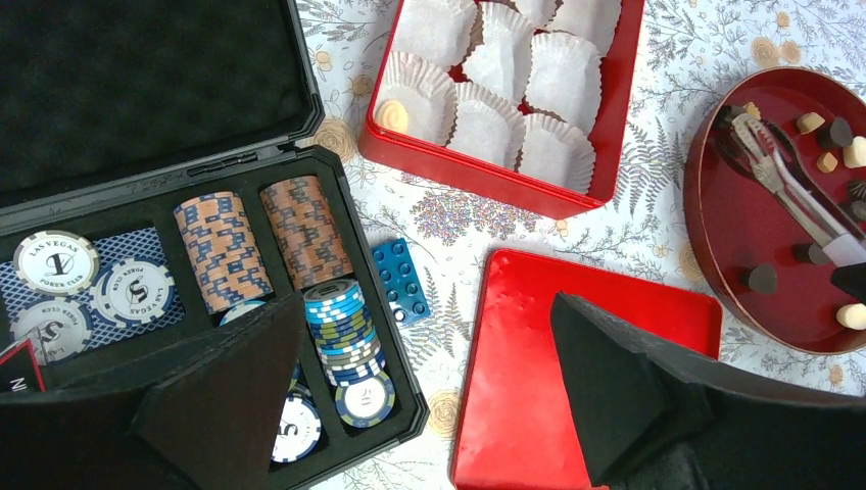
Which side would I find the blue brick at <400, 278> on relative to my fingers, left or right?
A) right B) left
B
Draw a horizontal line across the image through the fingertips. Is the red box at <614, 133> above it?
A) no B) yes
B
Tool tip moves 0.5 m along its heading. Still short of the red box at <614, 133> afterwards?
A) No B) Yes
A
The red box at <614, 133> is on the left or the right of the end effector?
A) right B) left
A
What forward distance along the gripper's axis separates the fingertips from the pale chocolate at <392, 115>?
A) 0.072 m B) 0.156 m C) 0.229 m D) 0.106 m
C
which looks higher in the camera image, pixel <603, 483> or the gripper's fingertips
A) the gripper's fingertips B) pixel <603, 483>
A
